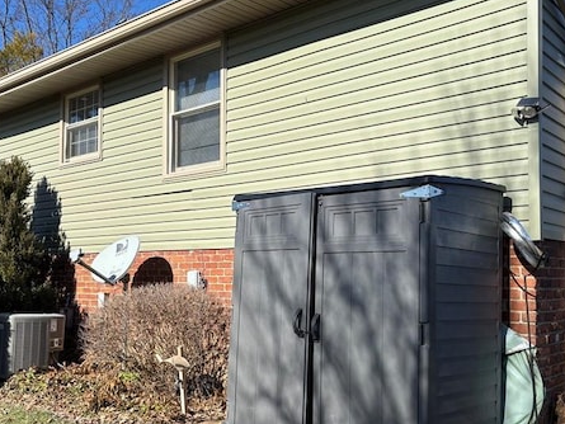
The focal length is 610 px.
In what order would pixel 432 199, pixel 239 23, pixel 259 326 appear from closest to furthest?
pixel 432 199
pixel 259 326
pixel 239 23

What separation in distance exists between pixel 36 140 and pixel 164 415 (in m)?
6.56

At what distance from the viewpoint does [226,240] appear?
728 centimetres

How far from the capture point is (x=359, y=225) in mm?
4372

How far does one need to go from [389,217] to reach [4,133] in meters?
9.23

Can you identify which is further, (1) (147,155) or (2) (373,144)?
(1) (147,155)

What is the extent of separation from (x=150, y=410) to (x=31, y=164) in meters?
6.32

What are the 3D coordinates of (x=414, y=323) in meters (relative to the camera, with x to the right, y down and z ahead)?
(0.86, 0.72, 3.97)

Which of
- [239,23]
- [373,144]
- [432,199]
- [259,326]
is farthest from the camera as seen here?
[239,23]

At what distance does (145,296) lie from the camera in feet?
21.6

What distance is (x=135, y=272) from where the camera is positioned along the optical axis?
8.42m

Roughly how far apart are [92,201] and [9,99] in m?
2.77

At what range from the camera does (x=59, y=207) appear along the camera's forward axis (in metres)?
9.86

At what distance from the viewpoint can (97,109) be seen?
9.48m

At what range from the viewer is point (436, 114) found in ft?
18.4

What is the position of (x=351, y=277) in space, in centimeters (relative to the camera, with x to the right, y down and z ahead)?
(49, 47, 436)

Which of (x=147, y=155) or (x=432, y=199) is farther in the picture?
(x=147, y=155)

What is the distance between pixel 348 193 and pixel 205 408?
2.90m

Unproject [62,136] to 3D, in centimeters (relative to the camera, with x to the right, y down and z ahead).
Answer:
(-357, -122, 993)

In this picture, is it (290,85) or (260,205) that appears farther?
(290,85)

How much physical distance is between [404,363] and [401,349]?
0.09 metres

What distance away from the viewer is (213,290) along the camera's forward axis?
7.26m

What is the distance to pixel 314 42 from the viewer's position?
6713mm
